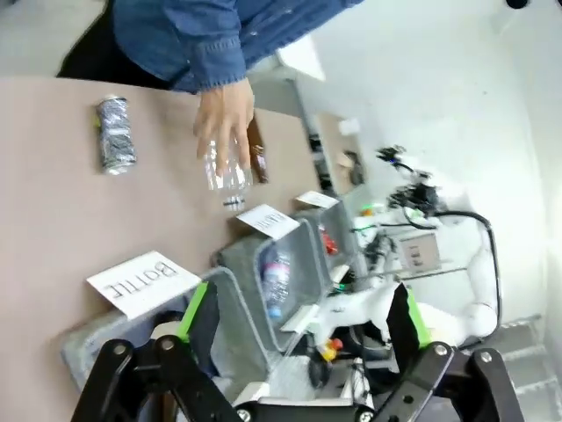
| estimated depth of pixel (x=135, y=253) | 49 cm |
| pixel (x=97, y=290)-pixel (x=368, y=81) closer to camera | Pixel (x=97, y=290) |
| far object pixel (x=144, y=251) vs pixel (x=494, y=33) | Pixel (x=494, y=33) |
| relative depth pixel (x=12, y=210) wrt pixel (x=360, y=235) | -208 cm |
